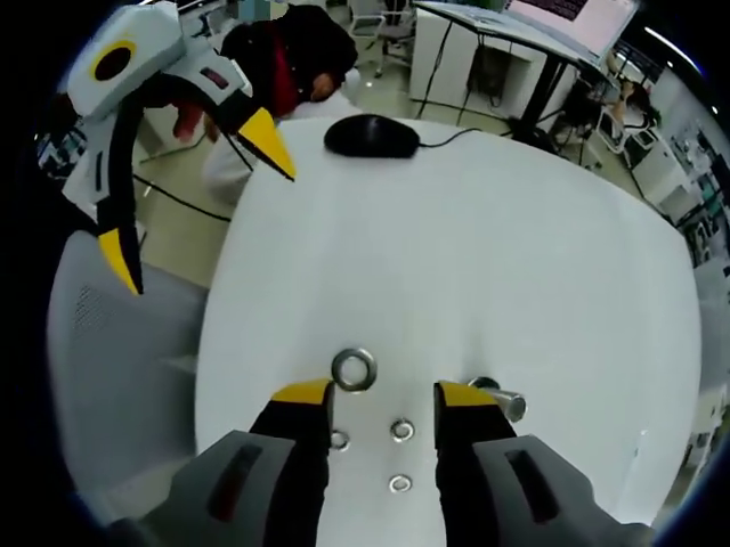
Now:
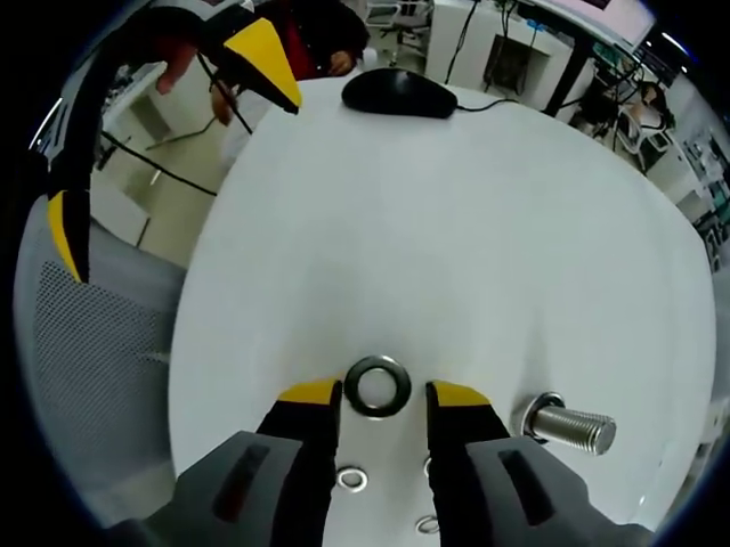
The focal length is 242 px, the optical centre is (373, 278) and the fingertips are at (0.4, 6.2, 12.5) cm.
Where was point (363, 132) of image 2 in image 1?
[342, 176]
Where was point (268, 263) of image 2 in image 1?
[275, 286]
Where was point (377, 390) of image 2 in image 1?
[353, 373]
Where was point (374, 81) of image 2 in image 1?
[350, 128]
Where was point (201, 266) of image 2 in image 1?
[221, 288]
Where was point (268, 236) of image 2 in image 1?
[274, 265]
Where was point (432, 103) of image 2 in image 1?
[398, 144]
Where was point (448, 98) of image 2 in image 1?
[412, 138]
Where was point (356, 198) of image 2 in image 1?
[338, 235]
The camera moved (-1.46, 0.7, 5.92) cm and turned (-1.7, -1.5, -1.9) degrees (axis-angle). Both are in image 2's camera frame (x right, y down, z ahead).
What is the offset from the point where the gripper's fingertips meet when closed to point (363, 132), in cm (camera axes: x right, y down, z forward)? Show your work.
Match in image 1: (342, 176)
Lens distortion: too large to triangulate
Depth by eye: about 18.0 cm
Right of the camera: about -0.9 cm
Down from the camera: about -12.5 cm
From the fingertips = (right, down, depth) - fingertips = (-0.9, -12.5, 18.0) - (0.4, 6.2, 12.5) = (-1.3, -18.7, 5.5) cm
Would the fingertips close on that exact spot? no
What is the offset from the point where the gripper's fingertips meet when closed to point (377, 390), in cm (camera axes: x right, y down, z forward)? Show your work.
Match in image 1: (353, 373)
Lens distortion: small
Corrected for the turn = (353, 373) rotated by (1.7, 1.5, 1.9) degrees = (357, 364)
Shift in y = 364 - 390 = -26 px
Pixels from centre = 364 - 278 = 86 px
Depth = (focal length * move down - pixels from centre * move ahead) / shift = (242 * 0.7 - 86 * 5.92) / (-26) = (169.4 - 509.12) / (-26) = -339.72 / (-26) = 13.1 cm
Right of the camera: about 0.3 cm
Down from the camera: about 6.5 cm
From the fingertips = (right, down, depth) - fingertips = (0.3, 6.5, 13.1) - (0.4, 6.2, 12.5) = (-0.1, 0.3, 0.6) cm
Would the fingertips close on that exact spot? maybe
